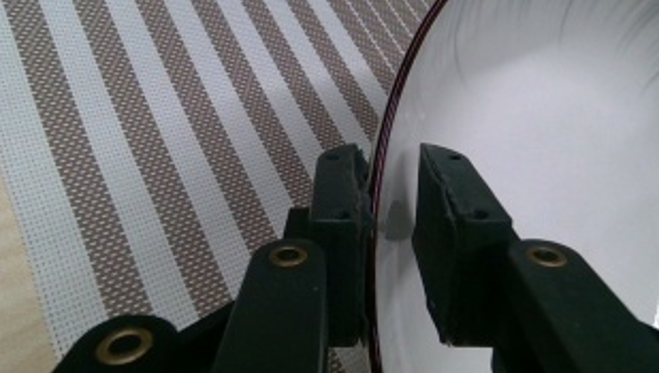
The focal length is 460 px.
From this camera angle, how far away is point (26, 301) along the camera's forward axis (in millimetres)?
134

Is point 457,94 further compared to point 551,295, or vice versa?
point 457,94

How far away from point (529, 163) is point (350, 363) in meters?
0.089

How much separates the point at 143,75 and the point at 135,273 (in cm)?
7.7

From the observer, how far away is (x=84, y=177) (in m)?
0.154

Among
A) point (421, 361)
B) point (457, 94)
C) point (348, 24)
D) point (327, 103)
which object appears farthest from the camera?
point (348, 24)

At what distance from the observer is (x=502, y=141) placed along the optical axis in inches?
5.66

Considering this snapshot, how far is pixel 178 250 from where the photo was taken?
0.153m

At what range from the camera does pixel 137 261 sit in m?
0.148

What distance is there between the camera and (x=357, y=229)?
0.077 m

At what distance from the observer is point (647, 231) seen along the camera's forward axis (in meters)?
0.171

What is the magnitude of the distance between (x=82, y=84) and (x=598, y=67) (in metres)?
0.183

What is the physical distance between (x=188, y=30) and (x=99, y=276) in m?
0.107

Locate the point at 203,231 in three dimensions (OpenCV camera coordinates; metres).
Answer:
(-0.042, 0.015, 0.159)

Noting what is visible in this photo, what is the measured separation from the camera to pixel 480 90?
0.441 ft

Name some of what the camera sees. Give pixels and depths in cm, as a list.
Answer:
- plate [591, 152]: 16.3 cm

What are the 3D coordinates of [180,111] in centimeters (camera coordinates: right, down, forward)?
(-5.6, -2.8, 17.6)

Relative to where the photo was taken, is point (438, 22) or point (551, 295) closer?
point (551, 295)
